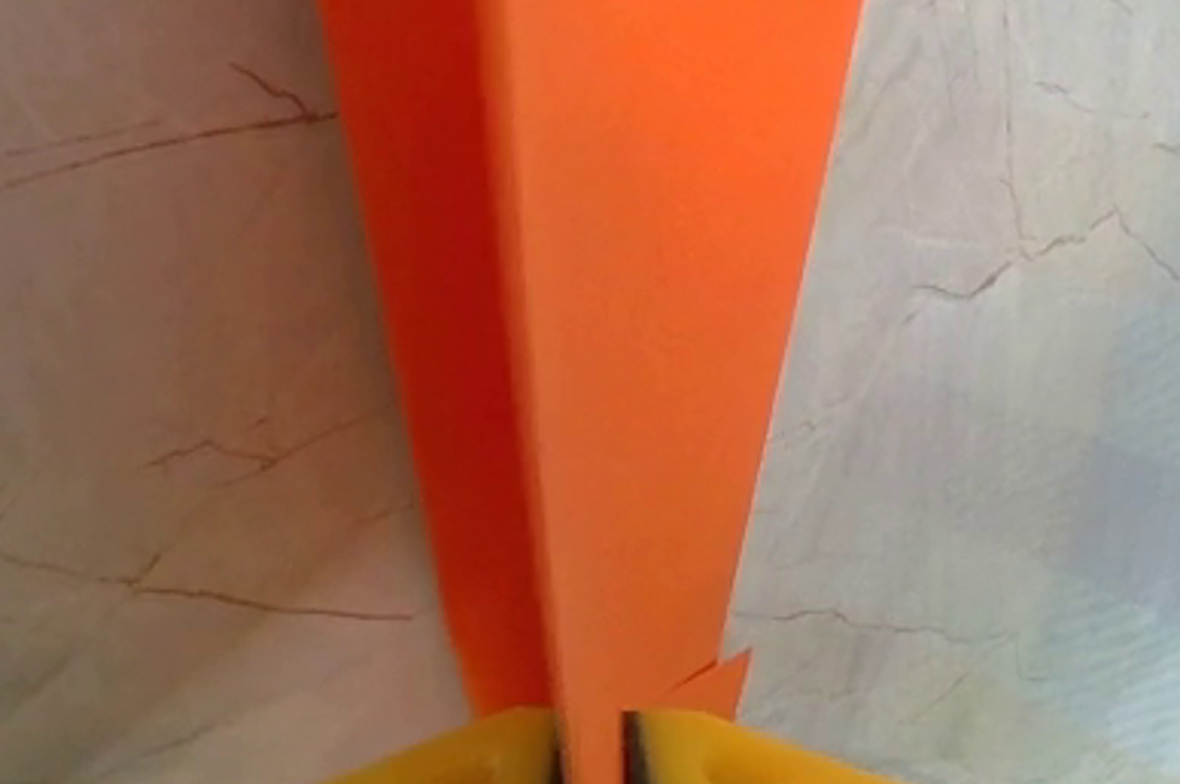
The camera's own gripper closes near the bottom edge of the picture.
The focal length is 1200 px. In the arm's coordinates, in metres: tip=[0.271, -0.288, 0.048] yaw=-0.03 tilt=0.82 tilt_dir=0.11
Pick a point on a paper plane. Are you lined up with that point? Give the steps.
Paper plane: pixel (628, 192)
Going straight down, the gripper lands at: (361, 614)
Offset right in the picture ≈ 0.033 m
Offset up in the picture ≈ 0.036 m
Picture right, in the arm's axes = (cos(yaw), sin(yaw)) = (cos(-0.03), sin(-0.03)) = (1.000, -0.030)
Picture up, in the arm's axes = (-sin(yaw), cos(yaw)) = (0.030, 1.000)
Move = offset right * picture right + offset up * picture up = 0.033 * (1.000, -0.030) + 0.036 * (0.030, 1.000) = (0.034, 0.035) m
New position = tip + move = (0.271, -0.288) + (0.034, 0.035) = (0.305, -0.253) m
Length of the move = sqrt(0.034^2 + 0.035^2) = 0.049 m
Lined up (within 0.02 m)? 0.049 >= 0.02, so no
